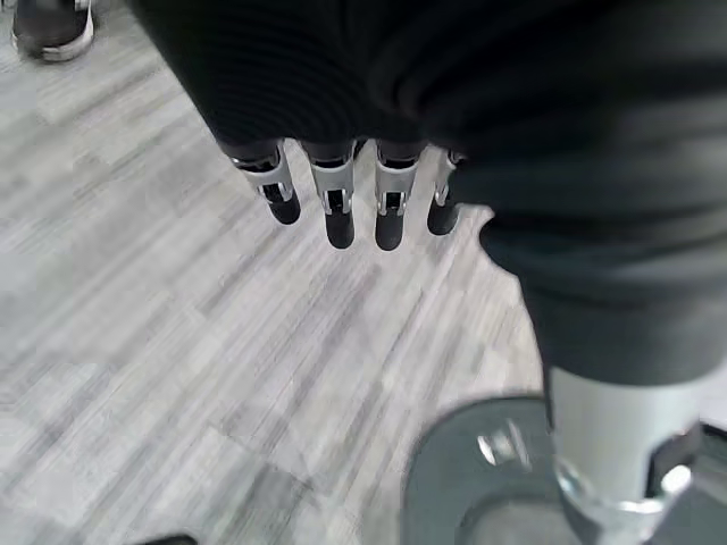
1. what is distance between the surface at x=394, y=345 and the surface at x=515, y=229
(Unit: meters) Just the number.
0.686
2. Let me know the depth of the surface at x=515, y=229. (Unit: meters) Just the number.
0.068
3. Where along the depth axis is the surface at x=532, y=211, counting from the camera? (Unit: meters) Just the number.
0.063
4. what depth is the surface at x=242, y=166 at
(Unit: meters) Just the number.
0.122
5. The surface at x=239, y=157 vs the surface at x=394, y=345, which is nearer the lens?
surface at x=239, y=157
